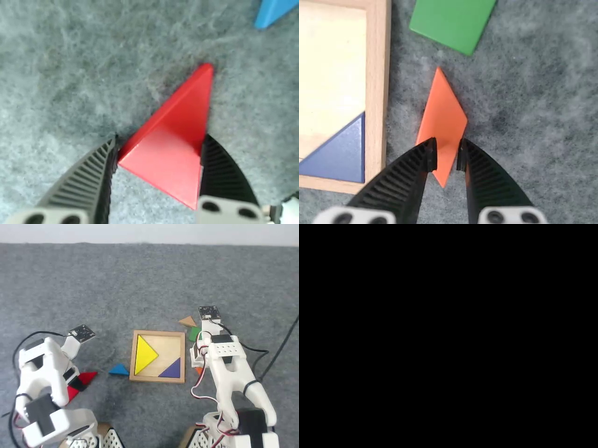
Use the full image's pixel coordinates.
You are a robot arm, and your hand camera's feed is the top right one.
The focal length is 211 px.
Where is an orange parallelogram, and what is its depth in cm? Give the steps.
Pixel: (444, 116)
Edges: (421, 122), (463, 134)
Size in pixels = √((463 − 421)² + (134 − 122)²) = 44 px
Real size ≈ 2.6 cm
Distance = focal length × real size / size in pixels = 211 × 2.6 / 44 = 12.5 cm
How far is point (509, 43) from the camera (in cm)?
11.8
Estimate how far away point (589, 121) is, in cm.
13.2
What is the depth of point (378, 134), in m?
0.128
